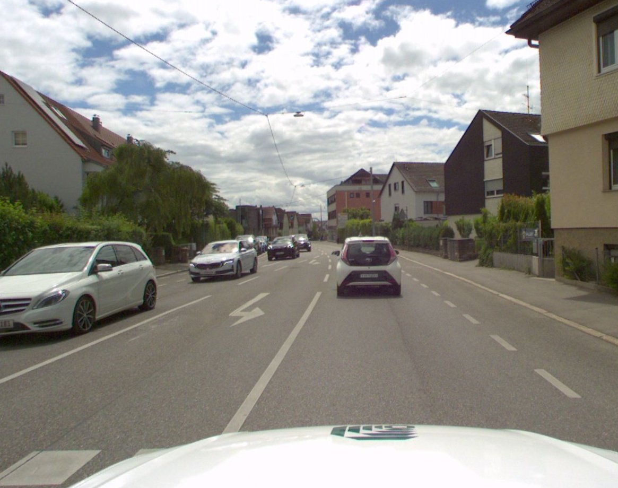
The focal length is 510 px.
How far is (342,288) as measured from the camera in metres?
12.2

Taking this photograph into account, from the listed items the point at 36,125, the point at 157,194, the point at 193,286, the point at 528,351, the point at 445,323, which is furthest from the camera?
the point at 36,125

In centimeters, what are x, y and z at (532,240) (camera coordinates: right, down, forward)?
(714, -11, 1557)

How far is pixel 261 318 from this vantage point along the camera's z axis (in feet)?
31.4

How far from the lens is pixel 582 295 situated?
10.5 metres

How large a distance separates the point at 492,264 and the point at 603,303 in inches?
406

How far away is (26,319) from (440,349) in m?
6.40

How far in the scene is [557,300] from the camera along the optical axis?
1023 cm

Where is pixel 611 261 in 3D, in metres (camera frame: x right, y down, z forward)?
(6.42, 0.37, 10.20)

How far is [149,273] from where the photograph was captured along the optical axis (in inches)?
462

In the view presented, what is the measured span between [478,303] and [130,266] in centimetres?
731

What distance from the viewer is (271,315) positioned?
983 centimetres

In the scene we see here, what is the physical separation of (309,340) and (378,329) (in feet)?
4.07

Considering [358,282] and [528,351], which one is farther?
[358,282]

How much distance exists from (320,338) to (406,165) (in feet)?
207

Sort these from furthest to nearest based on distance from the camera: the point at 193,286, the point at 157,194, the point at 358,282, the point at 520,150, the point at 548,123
the point at 520,150, the point at 157,194, the point at 193,286, the point at 548,123, the point at 358,282

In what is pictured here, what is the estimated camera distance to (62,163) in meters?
39.8

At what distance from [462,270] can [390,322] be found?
11.9m

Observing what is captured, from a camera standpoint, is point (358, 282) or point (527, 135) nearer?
point (358, 282)

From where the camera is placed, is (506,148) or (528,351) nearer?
(528,351)

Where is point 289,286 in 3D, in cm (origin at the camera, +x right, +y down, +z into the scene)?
(-43, 122, 1510)

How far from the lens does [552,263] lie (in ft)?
48.6

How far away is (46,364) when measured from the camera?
683 centimetres
